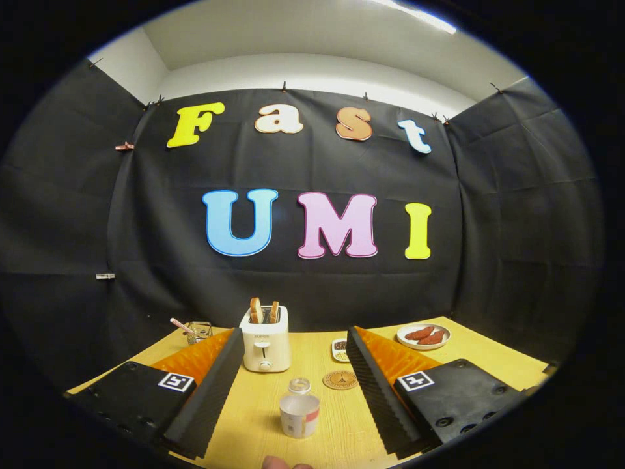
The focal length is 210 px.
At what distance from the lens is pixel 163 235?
72.4 centimetres

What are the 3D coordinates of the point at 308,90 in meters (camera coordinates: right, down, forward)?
(-0.008, -0.938, 0.941)

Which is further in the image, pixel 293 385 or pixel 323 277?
pixel 323 277

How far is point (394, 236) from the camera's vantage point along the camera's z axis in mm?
935

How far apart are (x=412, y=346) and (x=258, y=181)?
2.997ft

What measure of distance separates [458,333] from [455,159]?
1195mm

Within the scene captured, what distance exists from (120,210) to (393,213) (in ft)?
4.253

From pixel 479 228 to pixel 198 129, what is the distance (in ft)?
5.276

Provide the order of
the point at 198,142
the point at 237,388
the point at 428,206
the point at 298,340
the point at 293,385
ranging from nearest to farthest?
the point at 293,385 < the point at 237,388 < the point at 298,340 < the point at 198,142 < the point at 428,206

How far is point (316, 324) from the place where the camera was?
821 millimetres

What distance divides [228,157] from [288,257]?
0.555 metres

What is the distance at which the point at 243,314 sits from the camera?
0.767 meters

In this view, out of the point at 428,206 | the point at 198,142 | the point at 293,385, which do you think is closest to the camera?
the point at 293,385

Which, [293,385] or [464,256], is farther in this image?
[464,256]

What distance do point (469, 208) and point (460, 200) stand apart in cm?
7.7

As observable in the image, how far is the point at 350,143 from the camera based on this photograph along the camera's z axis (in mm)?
945

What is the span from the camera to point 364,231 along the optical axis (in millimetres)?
900

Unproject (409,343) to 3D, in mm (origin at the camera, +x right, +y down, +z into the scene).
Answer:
(329, 407, 565)

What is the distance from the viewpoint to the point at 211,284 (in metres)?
0.754

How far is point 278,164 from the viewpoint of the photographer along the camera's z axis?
86.1 centimetres

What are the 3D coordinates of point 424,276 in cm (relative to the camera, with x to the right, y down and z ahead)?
(57.0, 23.6, 96.0)

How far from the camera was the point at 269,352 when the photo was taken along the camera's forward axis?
17.05 inches

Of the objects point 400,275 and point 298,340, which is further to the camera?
point 400,275
